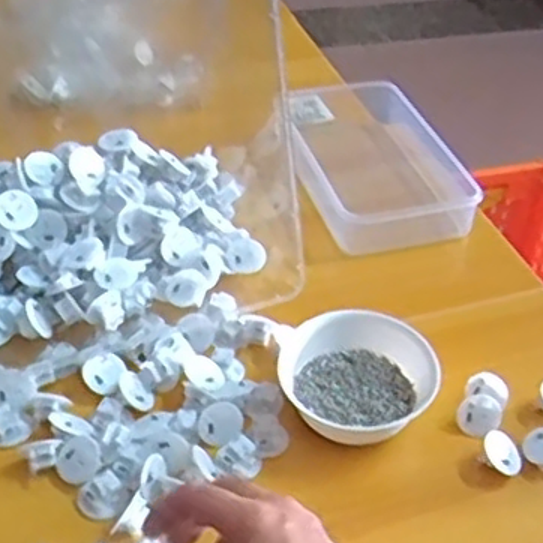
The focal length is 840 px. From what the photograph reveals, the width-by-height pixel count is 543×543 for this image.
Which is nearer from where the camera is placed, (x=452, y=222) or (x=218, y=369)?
(x=218, y=369)

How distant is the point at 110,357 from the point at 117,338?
0.85 inches

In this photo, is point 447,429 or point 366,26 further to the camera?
point 366,26

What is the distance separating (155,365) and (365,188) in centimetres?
32.9

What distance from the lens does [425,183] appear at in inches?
33.32

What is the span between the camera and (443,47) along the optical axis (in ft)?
6.340

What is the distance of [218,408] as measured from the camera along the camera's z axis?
618mm

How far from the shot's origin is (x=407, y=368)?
0.641m

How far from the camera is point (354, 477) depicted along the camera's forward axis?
0.601 m

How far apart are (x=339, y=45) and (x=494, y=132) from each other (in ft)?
1.419

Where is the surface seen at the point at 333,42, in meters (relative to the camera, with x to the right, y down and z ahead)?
(0.152, -0.557, 2.040)

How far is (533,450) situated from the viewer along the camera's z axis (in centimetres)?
60.6

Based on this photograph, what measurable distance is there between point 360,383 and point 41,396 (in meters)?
0.237

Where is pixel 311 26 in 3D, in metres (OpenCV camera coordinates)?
(0.098, -0.604, 2.064)

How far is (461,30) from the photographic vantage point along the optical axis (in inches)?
82.33

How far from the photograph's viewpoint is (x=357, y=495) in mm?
591

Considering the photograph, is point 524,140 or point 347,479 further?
point 524,140

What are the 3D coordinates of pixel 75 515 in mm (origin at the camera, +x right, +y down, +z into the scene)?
(-131, 163, 573)

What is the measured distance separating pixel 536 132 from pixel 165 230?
4.546 feet

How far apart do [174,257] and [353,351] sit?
168mm

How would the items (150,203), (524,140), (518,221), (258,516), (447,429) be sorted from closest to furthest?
(258,516) < (447,429) < (150,203) < (518,221) < (524,140)

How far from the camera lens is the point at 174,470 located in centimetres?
58.6

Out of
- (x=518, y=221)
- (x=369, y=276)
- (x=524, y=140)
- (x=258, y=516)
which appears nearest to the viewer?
(x=258, y=516)
